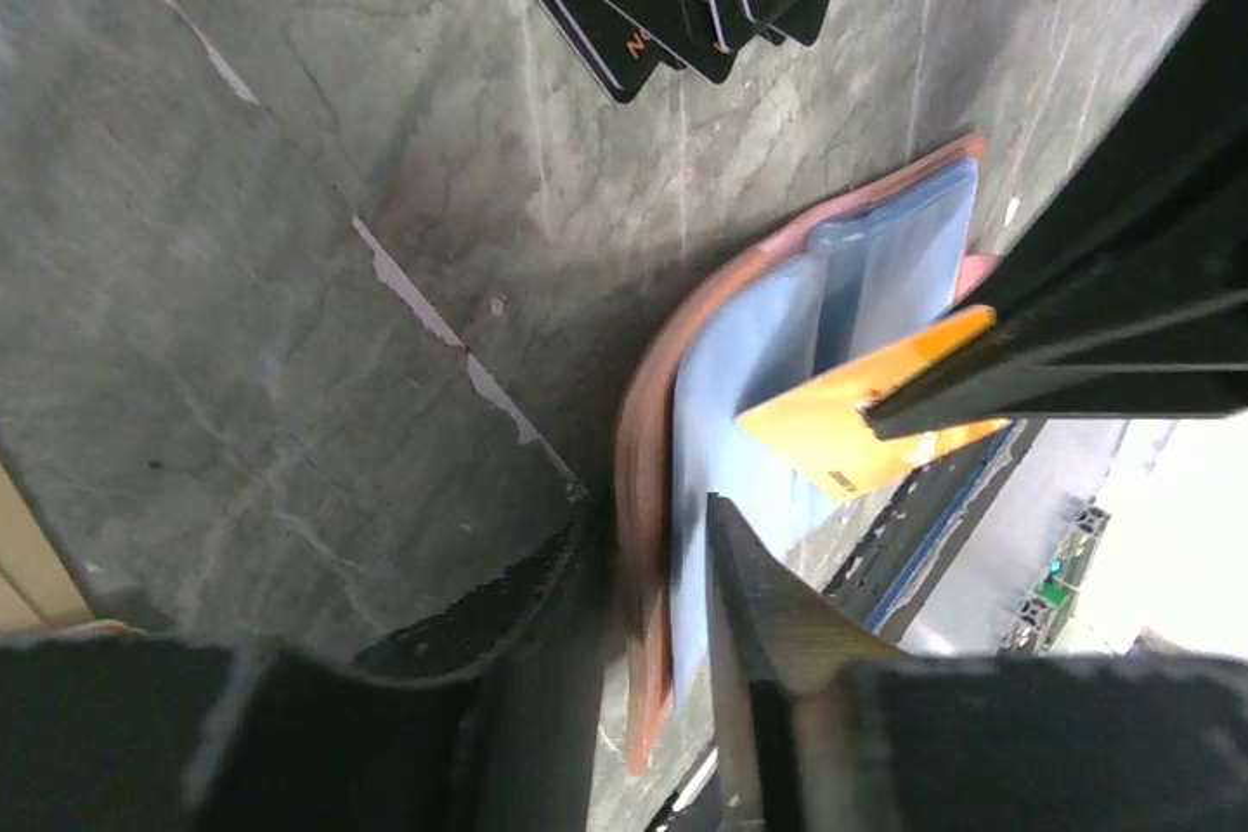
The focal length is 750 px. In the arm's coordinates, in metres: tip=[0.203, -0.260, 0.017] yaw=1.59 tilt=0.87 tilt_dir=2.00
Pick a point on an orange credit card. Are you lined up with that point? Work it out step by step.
Orange credit card: at (806, 423)
Spot straight below the gripper: (653, 504)
Gap right in the image ≈ 0.042 m
Gap up in the image ≈ 0.002 m
Image right, in the arm's axes = (cos(yaw), sin(yaw)) = (cos(1.59), sin(1.59)) = (-0.019, 1.000)
Image up, in the arm's axes = (-sin(yaw), cos(yaw)) = (-1.000, -0.019)
Move = gap right · image right + gap up · image up = 0.042 · (-0.019, 1.000) + 0.002 · (-1.000, -0.019) = (-0.003, 0.042) m
Goal = tip + move = (0.203, -0.260) + (-0.003, 0.042) = (0.200, -0.218) m
Distance to move = √((-0.003)² + 0.042²) = 0.042 m
Lined up (within 0.02 m)? 0.042 ≥ 0.02, so no
